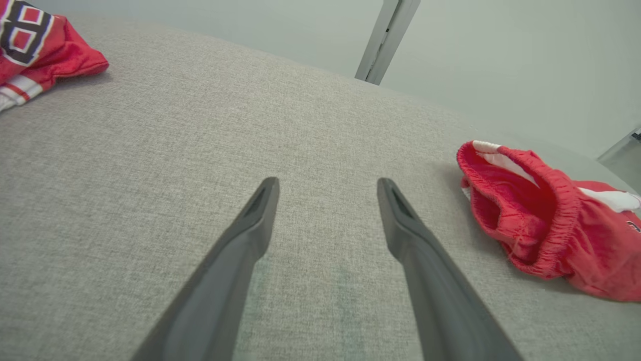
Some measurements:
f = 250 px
How far back from the lens is the surface at (309, 266)? Answer in a sentence.
The distance between the lens and the surface at (309, 266) is 0.142 meters.
how far is the surface at (315, 130) from the surface at (479, 58) in real life
Answer in a sentence.
The 3D distance between the surface at (479, 58) and the surface at (315, 130) comes to 0.627 meters.
The surface at (162, 287) further away than the surface at (315, 130)? True or false?
false
Depth of the surface at (332, 60) from the viewer? Answer in a sentence.
The surface at (332, 60) lies at roughly 0.620 meters from the camera.
Can you estimate how far the surface at (309, 266) is from the surface at (162, 287)? Answer in a sentence.
In the real scene, the surface at (162, 287) and the surface at (309, 266) are separated by 0.075 meters, point to point.
